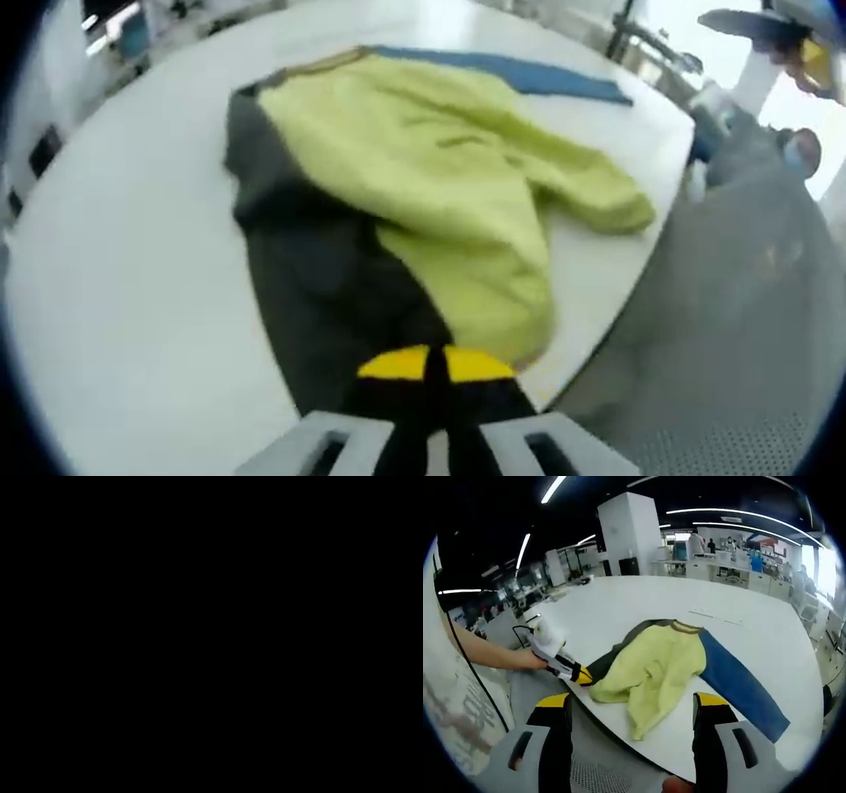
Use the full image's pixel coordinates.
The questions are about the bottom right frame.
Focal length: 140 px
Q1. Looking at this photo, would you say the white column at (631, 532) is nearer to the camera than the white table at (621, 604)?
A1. No.

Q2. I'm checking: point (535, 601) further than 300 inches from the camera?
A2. No.

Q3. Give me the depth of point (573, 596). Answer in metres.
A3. I'd say 1.247 metres.

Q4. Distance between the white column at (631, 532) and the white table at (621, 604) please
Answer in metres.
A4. They're about 2.554 metres apart.

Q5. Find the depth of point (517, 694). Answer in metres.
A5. About 0.356 metres.

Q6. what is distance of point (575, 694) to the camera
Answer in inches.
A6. 14.1 inches from the camera.

